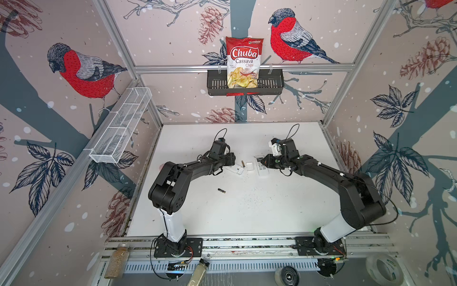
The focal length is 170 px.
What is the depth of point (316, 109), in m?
1.200
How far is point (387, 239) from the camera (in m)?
0.779
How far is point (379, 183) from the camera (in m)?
0.815
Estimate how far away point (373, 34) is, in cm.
81.0
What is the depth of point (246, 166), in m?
1.011
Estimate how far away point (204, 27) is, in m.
0.832
